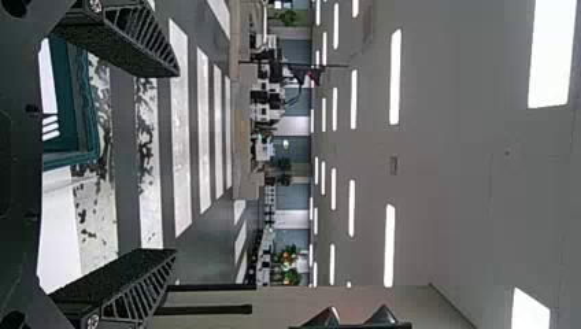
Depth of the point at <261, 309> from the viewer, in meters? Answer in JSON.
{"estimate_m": 2.64}
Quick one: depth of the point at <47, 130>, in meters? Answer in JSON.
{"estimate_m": 0.36}
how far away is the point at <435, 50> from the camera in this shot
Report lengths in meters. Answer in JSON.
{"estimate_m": 3.05}
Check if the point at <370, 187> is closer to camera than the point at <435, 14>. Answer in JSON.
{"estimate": false}
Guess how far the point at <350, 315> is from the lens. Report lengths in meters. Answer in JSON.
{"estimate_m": 2.54}
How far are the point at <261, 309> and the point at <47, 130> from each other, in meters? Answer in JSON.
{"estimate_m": 2.64}
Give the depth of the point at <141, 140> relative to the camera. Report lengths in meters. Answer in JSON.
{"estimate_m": 2.37}
